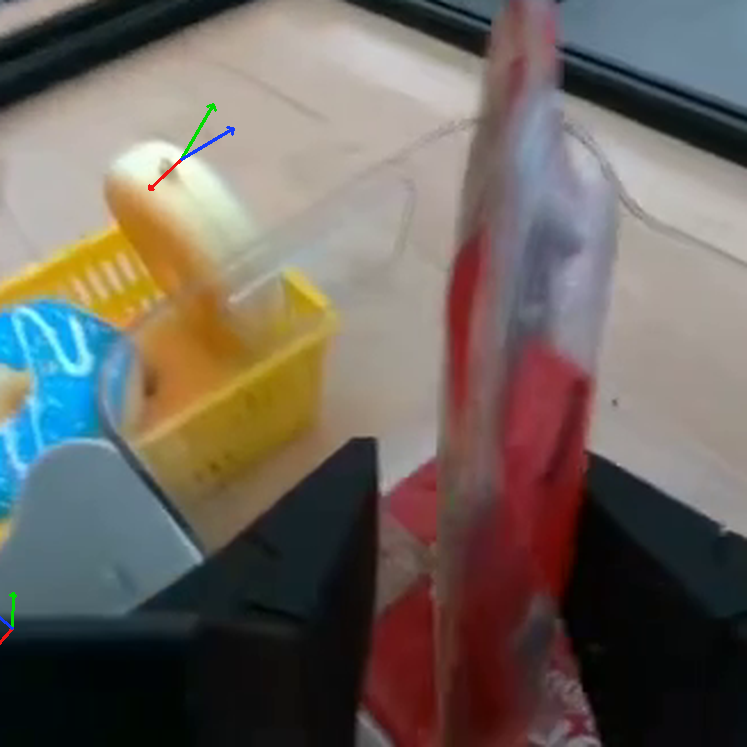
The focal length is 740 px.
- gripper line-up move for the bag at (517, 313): 3 millimeters right / 31 millimeters up
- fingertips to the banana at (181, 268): 159 millimeters
